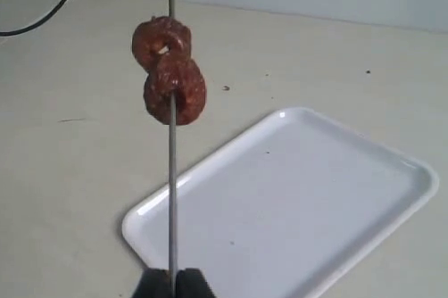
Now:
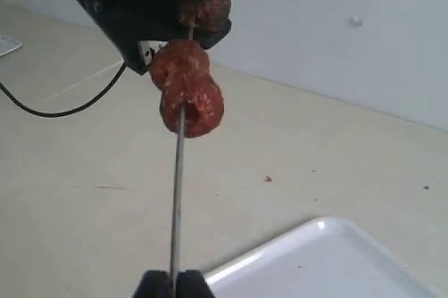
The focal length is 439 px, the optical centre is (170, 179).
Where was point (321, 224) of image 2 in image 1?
[282, 114]
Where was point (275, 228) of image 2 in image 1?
[240, 127]
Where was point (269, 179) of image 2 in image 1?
[227, 88]
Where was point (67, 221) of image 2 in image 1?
[37, 155]
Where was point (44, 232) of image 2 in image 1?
[15, 168]
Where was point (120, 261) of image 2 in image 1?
[100, 179]
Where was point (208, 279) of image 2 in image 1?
[187, 176]
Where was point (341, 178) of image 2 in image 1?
[293, 76]
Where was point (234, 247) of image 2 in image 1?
[206, 148]
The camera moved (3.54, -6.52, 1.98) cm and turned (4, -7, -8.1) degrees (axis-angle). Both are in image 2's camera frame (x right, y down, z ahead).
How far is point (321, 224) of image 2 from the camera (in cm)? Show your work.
Same point in image 1: (282, 114)
Lens distortion: small
Corrected for the turn = (282, 114) rotated by (-4, 7, 8.1) degrees = (346, 164)
Parallax in y = 164 - 224 = -60 px
Pixels from centre = 164 - 179 = -15 px
Depth = (focal length * move down - pixels from centre * move ahead) / parallax = (439 * (-6.52) - (-15) * 1.98) / (-60) = (-2862.28 - (-29.7)) / (-60) = -2832.58 / (-60) = 47.2 cm
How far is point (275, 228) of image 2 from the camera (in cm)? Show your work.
Same point in image 1: (240, 127)
Lens distortion: small
Corrected for the turn = (240, 127) rotated by (-4, 7, 8.1) degrees = (300, 171)
Parallax in y = 171 - 228 = -57 px
Pixels from centre = 171 - 179 = -8 px
Depth = (focal length * move down - pixels from centre * move ahead) / parallax = (439 * (-6.52) - (-8) * 1.98) / (-57) = (-2862.28 - (-15.84)) / (-57) = -2846.44 / (-57) = 49.9 cm
